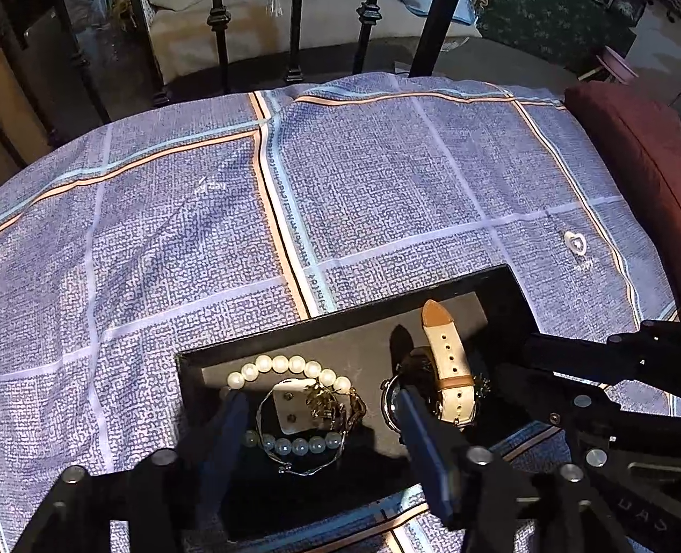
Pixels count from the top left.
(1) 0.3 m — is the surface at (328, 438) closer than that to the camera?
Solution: yep
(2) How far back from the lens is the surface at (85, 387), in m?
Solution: The camera sees the surface at (85, 387) at a depth of 0.16 m.
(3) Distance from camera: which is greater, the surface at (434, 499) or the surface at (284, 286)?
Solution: From the camera's viewpoint, the farther of the surface at (434, 499) and the surface at (284, 286) is the surface at (284, 286).
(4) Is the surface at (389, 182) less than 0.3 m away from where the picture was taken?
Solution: yep
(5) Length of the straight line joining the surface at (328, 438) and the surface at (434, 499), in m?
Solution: The real-world distance between the surface at (328, 438) and the surface at (434, 499) is approximately 0.11 m.
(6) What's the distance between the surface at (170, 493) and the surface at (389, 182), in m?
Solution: The actual distance between the surface at (170, 493) and the surface at (389, 182) is close to 0.25 m.
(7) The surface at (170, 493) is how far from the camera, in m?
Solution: The distance from the camera to the surface at (170, 493) is 0.06 m.
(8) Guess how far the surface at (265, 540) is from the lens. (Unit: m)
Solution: From the viewpoint of this photo, the surface at (265, 540) is 0.14 m away.
